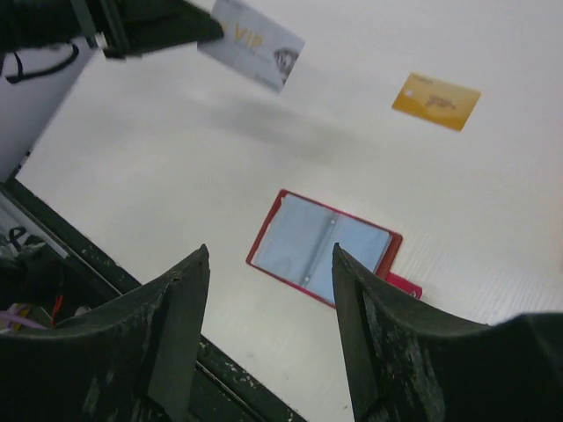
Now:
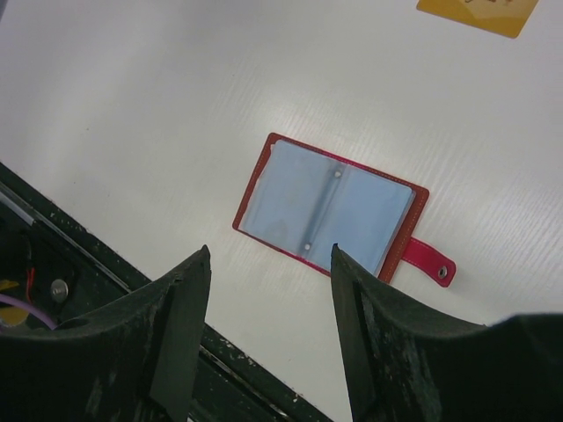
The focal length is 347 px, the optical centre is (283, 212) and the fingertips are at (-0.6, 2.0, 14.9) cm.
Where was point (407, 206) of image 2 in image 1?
[386, 246]
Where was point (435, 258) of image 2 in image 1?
[408, 286]
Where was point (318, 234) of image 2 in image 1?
[316, 268]
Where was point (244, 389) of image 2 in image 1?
[244, 409]
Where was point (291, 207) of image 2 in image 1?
[295, 246]
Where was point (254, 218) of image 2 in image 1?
[264, 254]
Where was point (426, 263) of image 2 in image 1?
[403, 286]
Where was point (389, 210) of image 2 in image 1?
[372, 249]
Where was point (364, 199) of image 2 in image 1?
[353, 240]
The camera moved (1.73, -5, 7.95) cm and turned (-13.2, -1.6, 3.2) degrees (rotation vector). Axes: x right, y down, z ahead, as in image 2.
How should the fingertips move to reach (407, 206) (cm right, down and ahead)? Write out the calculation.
In image 1: (386, 246)
Lens distortion: small
With the camera's turn undone = (386, 246) rotated by (13.2, 1.6, -3.2) degrees = (397, 159)
Shift in y = 159 − 206 = -47 px
Pixels from centre = 159 − 212 = -53 px
Depth = (focal length × move down − pixels from centre × move ahead) / shift = (347 × (-5) − (-53) × 7.95) / (-47) = (-1735 − (-421.35)) / (-47) = -1313.65 / (-47) = 28.0 cm
Right of the camera = (x − centre x) × depth / focal length = (407 − 283) × 28.0 / 347 = 10.0 cm
Down from the camera = (y − centre y) × depth / focal length = (206 − 212) × 28.0 / 347 = -0.5 cm
Offset = (right, down, depth) − fingertips = (10.0, -0.5, 28.0) − (-0.6, 2.0, 14.9) = (10.6, -2.5, 13.1) cm
Would the fingertips close on that exact spot? no
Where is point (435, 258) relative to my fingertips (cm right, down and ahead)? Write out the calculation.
In image 1: (408, 286)
Lens distortion: small
With the camera's turn undone = (408, 286) rotated by (13.2, 1.6, -3.2) degrees = (418, 198)
Shift in y = 198 − 258 = -60 px
Pixels from centre = 198 − 212 = -14 px
Depth = (focal length × move down − pixels from centre × move ahead) / shift = (347 × (-5) − (-14) × 7.95) / (-60) = (-1735 − (-111.3)) / (-60) = -1623.7 / (-60) = 27.1 cm
Right of the camera = (x − centre x) × depth / focal length = (435 − 283) × 27.1 / 347 = 11.9 cm
Down from the camera = (y − centre y) × depth / focal length = (258 − 212) × 27.1 / 347 = 3.6 cm
Offset = (right, down, depth) − fingertips = (11.9, 3.6, 27.1) − (-0.6, 2.0, 14.9) = (12.5, 1.6, 12.2) cm
Would the fingertips close on that exact spot? no
